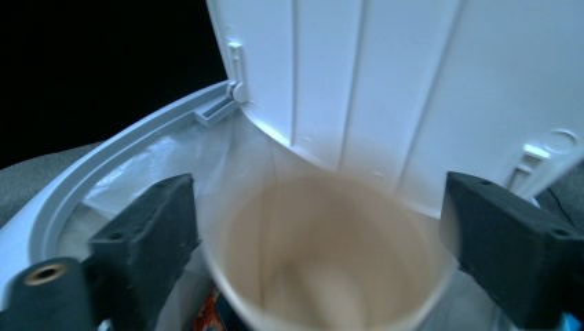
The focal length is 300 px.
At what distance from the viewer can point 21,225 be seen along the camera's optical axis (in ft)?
0.389

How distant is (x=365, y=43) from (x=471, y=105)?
0.150 feet

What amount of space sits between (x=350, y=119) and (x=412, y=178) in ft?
0.131

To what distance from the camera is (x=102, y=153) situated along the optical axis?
146 mm

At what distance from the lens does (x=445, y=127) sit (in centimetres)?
11.5

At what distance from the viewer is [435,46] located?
102 mm

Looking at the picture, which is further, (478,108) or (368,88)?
(368,88)

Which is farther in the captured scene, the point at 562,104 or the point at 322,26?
the point at 322,26

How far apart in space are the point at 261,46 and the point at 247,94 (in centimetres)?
3.5

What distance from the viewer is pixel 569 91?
0.277ft

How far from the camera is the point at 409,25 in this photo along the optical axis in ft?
0.341

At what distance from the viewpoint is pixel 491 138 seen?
0.106 m

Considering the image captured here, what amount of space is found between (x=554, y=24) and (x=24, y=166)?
79.51 inches

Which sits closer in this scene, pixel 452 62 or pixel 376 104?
pixel 452 62

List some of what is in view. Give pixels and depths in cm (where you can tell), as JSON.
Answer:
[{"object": "cup", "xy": [324, 254]}, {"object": "lid", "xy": [413, 88], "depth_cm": 11.6}]

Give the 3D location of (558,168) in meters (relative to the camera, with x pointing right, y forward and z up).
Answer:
(0.087, 0.097, -0.001)

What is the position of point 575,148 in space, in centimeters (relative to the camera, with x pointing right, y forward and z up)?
(8.6, 9.1, 0.5)

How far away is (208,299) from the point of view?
26.1 centimetres
